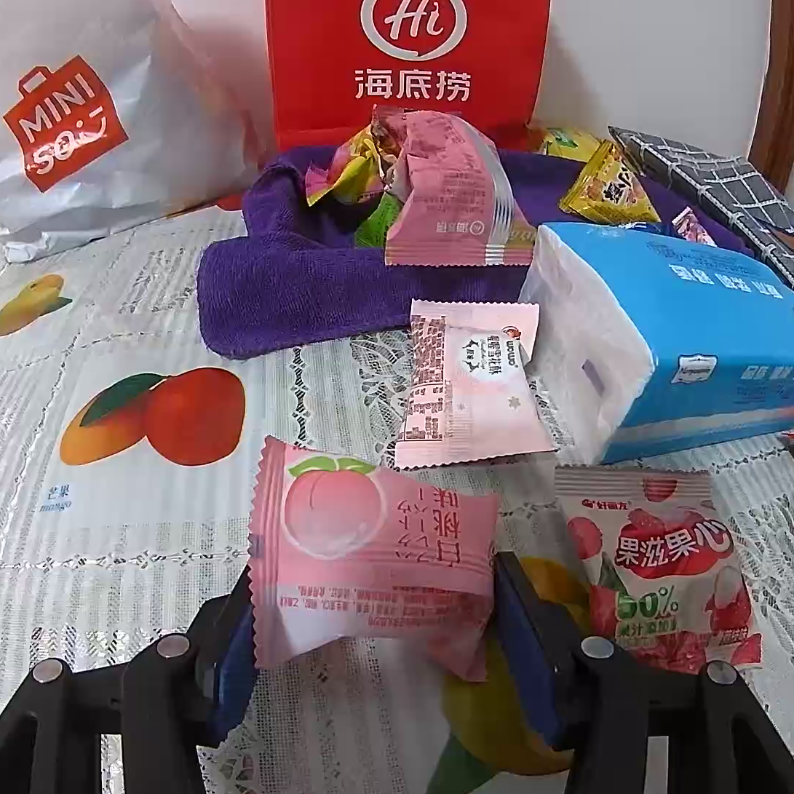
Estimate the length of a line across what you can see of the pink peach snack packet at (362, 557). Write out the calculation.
True span ≈ 5.5 cm
Edge pixels: (250, 551), (491, 565)
Apparent span = √((491 − 250)² + (565 − 551)²) = 241 px
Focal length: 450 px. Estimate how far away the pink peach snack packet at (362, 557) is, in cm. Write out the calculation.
Depth = focal length × true span / apparent span = 450 × 5.5 / 241 = 10.3 cm
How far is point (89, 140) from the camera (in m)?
0.211
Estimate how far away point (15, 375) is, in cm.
17.7
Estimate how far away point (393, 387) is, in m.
0.172
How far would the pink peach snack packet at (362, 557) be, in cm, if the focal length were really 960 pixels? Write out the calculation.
Depth = focal length × true span / apparent span = 960 × 5.5 / 241 = 21.9 cm
